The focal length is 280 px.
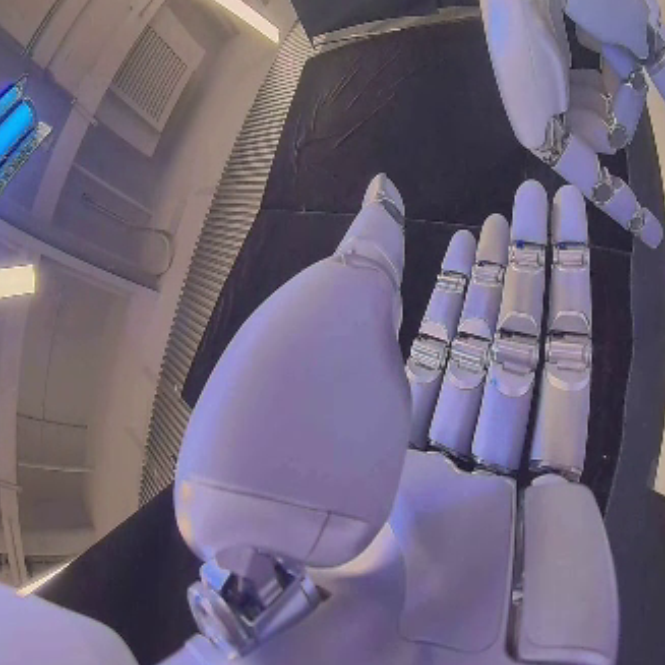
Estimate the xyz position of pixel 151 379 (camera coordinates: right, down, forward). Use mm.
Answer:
(-1162, 265, 1576)

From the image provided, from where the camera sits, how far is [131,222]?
5.637ft

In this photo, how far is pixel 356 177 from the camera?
86.3 cm

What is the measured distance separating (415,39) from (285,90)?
788mm

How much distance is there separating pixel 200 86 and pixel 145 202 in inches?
34.17

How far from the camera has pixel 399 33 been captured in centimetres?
85.3

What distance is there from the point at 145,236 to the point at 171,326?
0.696 meters

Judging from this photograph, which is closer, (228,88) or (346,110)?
(346,110)

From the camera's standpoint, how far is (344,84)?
38.46 inches

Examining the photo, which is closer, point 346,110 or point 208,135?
point 346,110

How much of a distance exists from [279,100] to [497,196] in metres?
1.282

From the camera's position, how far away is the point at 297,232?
98.7 centimetres

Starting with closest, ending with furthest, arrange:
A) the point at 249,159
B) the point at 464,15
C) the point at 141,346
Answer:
1. the point at 464,15
2. the point at 249,159
3. the point at 141,346

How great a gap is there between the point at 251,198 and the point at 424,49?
957 millimetres

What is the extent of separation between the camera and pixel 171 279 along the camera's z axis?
1.618 m

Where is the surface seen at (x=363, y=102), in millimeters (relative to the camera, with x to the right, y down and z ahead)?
(101, -708, 899)

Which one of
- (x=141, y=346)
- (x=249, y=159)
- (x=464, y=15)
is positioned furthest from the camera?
(x=141, y=346)

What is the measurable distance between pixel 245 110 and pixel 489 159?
1.625m

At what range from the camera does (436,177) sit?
696 mm

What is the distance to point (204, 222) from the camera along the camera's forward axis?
151.6 cm

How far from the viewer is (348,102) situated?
37.20 inches

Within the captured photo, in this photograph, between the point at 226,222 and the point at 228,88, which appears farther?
the point at 228,88

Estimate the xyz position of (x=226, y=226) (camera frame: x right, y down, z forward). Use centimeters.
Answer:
(-56.8, -43.1, 135.7)
